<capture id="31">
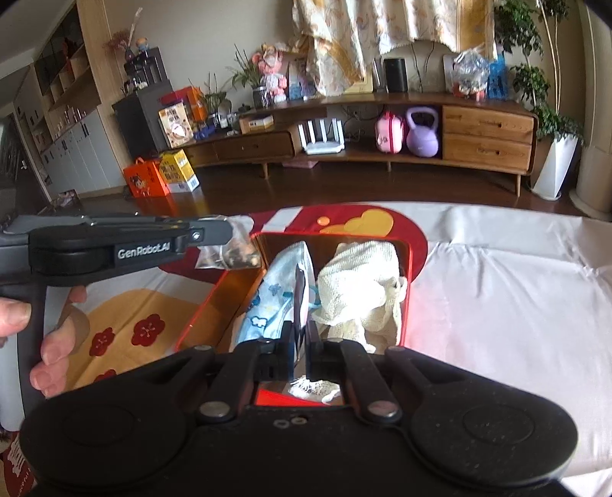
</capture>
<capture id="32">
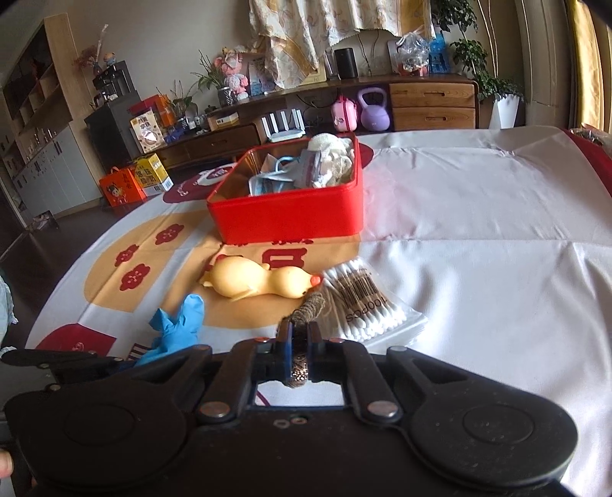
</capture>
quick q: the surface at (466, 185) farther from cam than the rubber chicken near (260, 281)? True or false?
true

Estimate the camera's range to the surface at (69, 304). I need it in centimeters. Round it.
It's about 35 centimetres away.

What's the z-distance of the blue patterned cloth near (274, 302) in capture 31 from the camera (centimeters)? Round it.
Approximately 23 centimetres.

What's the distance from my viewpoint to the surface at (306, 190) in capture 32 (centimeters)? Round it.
Close to 28 centimetres.

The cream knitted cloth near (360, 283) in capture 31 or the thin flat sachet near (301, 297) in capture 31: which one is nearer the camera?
The thin flat sachet, I think.

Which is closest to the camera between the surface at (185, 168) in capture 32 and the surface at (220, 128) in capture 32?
Should be the surface at (220, 128) in capture 32.

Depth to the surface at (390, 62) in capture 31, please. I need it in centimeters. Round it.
Roughly 123 centimetres from the viewpoint.

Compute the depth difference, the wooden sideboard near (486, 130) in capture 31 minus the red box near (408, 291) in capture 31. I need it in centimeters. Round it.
It's 82 centimetres deeper.

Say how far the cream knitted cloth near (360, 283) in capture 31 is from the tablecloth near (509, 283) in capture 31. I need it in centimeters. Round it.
About 21 centimetres apart.

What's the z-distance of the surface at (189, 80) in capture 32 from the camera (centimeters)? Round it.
Looks like 176 centimetres.

